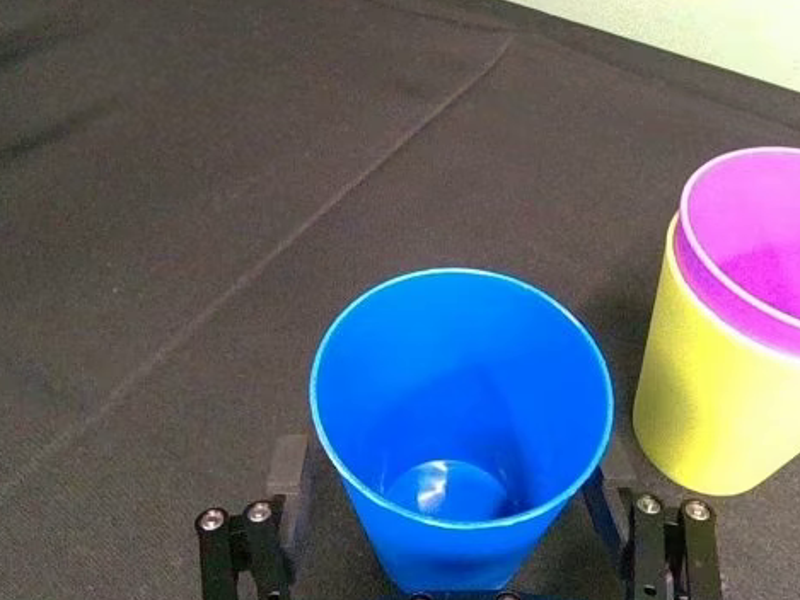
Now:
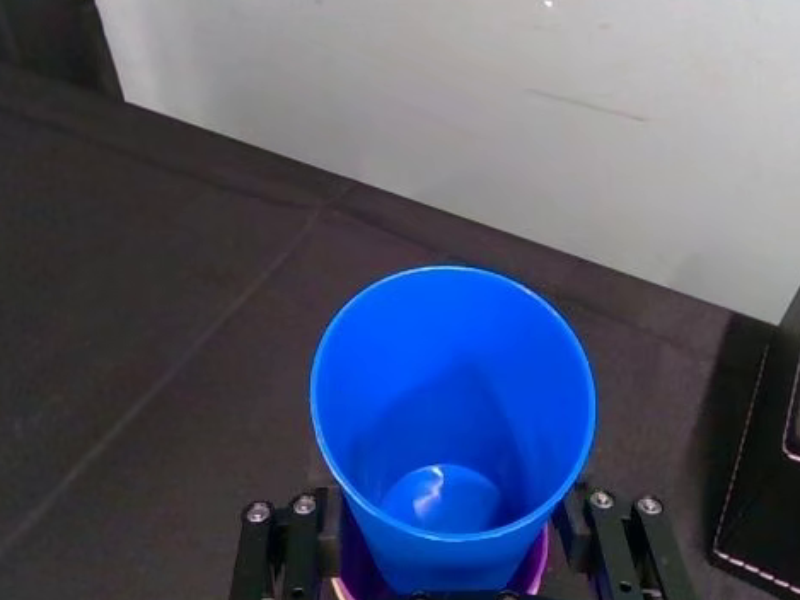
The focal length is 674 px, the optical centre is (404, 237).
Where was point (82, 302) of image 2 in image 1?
[269, 99]
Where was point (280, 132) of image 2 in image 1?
hidden
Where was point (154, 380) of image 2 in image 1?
[355, 172]
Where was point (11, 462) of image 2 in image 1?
[214, 232]
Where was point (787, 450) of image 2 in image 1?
out of view
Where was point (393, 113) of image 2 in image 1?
out of view
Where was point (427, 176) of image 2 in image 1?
hidden
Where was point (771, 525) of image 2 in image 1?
out of view
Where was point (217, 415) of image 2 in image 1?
[428, 207]
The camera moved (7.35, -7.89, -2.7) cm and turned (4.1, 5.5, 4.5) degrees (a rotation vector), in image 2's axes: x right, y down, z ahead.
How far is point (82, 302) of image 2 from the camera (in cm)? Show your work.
In image 1: (269, 99)
Lens distortion: small
Corrected for the turn = (269, 99) rotated by (-4.1, -5.5, -4.5) degrees = (193, 159)
Parallax in y = 159 − 302 = -143 px
Pixels from centre = 159 − 237 = -78 px
Depth = (focal length × move down − pixels from centre × move ahead) / parallax = (674 × (-7.89) − (-78) × (-2.7)) / (-143) = (-5317.86 − 210.6) / (-143) = -5528.46 / (-143) = 38.7 cm
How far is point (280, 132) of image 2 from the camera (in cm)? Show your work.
In image 1: hidden, so can't triangulate
Depth by eye ≈ 89.6 cm
